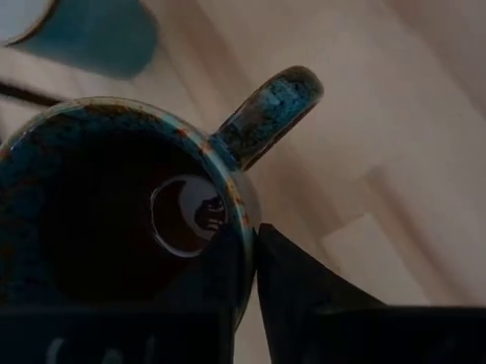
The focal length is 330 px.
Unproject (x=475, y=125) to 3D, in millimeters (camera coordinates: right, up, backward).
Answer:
(153, 37, -226)

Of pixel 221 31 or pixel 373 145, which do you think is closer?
pixel 373 145

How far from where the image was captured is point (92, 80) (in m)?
0.32

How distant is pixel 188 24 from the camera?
0.955 ft

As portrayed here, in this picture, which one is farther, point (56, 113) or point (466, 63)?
point (466, 63)

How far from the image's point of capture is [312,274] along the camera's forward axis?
71 millimetres

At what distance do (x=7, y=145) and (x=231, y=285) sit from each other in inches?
3.75

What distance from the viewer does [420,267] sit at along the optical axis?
0.769 ft

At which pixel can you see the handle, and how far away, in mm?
(269, 106), 102 mm

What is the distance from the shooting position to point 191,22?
0.29 metres

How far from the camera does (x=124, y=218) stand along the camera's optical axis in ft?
0.54

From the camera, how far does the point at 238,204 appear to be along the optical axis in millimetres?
91

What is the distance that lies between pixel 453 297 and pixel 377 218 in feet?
0.23

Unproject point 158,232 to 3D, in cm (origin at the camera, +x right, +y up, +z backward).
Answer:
(-4.6, -2.7, -17.5)

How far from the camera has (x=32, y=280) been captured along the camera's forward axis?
0.12 m

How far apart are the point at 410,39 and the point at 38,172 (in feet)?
0.81

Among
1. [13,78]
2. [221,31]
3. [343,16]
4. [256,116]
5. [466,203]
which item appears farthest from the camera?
[13,78]

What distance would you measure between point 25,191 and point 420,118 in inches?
9.50
